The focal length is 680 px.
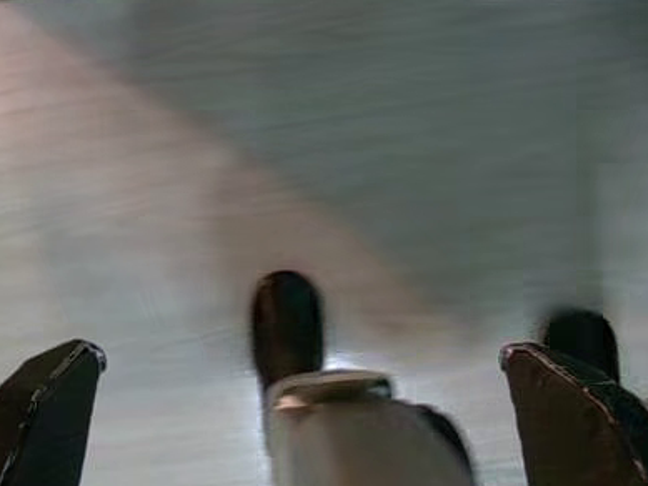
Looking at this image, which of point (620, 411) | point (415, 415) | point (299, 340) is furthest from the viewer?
point (299, 340)

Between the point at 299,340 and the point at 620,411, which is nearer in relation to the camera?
the point at 620,411

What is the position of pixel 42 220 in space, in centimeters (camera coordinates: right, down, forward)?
(-25.9, -2.1, 60.1)

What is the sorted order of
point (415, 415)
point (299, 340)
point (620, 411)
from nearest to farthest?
point (620, 411) < point (415, 415) < point (299, 340)

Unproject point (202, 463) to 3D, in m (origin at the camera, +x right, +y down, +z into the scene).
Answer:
(-0.114, 0.206, 0.609)

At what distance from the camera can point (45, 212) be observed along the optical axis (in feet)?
1.974

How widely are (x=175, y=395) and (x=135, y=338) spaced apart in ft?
0.211

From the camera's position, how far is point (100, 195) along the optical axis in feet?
1.999

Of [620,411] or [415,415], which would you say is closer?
[620,411]

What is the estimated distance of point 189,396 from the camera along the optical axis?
61.1 cm

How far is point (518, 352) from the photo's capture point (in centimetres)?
11.3

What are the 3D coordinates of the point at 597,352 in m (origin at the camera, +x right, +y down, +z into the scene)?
(0.253, 0.103, 0.647)

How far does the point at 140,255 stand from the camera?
0.613 m

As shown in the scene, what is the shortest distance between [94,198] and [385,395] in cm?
38.8

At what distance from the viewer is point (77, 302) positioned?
0.602 m

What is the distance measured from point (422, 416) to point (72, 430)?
0.766ft

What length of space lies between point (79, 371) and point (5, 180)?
568mm

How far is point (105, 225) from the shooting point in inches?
23.98

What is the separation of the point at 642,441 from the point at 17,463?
0.073 m

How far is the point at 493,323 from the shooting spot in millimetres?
655

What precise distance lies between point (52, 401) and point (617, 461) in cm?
7.0

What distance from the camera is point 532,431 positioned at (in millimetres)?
104

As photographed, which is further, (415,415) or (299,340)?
(299,340)
